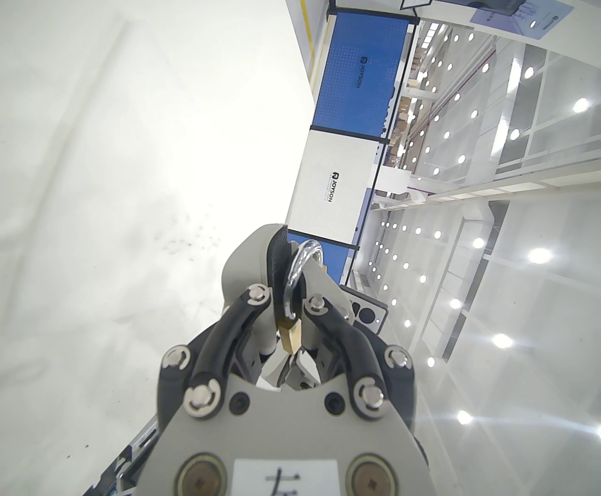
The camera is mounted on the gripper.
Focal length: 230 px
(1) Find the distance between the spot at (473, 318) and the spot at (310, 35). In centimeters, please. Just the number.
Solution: 821.6
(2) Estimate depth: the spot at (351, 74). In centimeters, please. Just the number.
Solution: 248.3
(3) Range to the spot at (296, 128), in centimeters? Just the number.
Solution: 51.2
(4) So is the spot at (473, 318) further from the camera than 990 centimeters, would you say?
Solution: No.
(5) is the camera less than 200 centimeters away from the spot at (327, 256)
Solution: No.
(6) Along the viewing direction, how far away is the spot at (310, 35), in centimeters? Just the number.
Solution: 212.7
